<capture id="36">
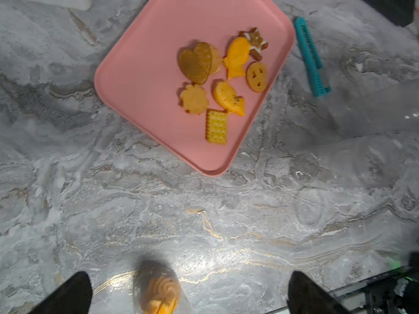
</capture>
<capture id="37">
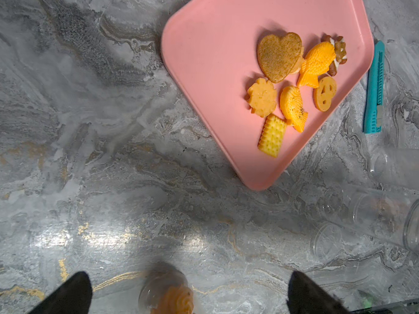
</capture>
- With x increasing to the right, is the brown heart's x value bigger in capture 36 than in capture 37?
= no
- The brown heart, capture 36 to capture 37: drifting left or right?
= right
